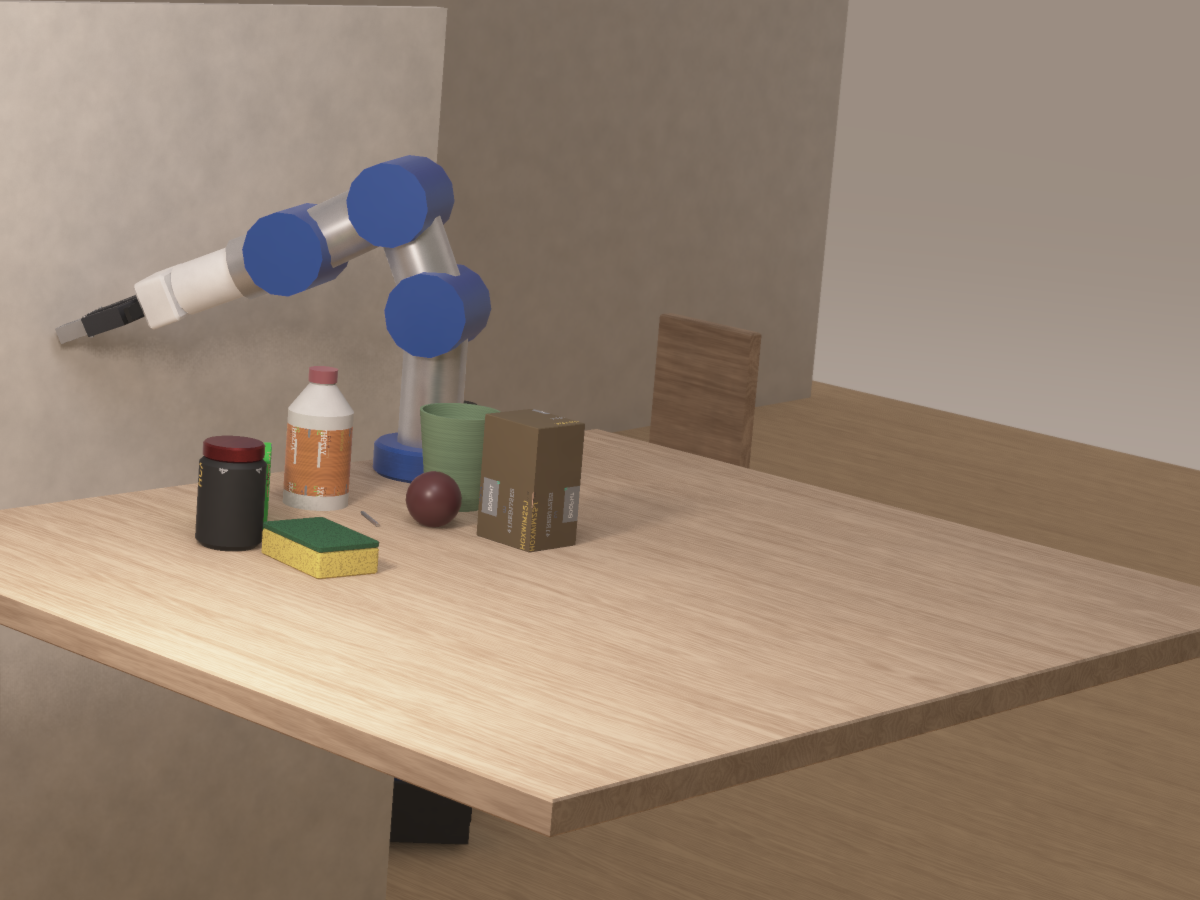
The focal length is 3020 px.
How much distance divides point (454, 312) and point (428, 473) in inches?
9.29

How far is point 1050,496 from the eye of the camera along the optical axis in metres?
7.169

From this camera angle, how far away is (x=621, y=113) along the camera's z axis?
23.892ft

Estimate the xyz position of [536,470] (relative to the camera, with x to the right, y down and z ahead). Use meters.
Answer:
(-0.063, 0.020, 2.972)

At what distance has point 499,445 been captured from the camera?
118.28 inches

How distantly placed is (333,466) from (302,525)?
206 millimetres

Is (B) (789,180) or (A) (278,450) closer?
(A) (278,450)

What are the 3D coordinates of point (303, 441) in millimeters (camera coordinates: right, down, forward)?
(-302, -9, 3079)

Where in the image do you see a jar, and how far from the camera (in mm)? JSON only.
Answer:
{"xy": [231, 493], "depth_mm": 2879}

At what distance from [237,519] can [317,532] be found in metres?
0.082

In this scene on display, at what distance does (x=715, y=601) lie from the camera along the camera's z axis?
112.56 inches

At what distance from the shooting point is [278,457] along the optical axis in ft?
12.080

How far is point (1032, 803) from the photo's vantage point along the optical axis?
483.6 centimetres

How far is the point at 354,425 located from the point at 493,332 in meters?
3.297

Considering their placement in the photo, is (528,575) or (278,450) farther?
(278,450)

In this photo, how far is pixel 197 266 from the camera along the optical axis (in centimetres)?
329.3

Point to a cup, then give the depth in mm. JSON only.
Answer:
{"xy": [455, 445], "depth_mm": 3113}

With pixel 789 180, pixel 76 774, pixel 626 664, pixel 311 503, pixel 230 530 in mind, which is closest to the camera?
pixel 626 664

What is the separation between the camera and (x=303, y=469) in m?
3.084
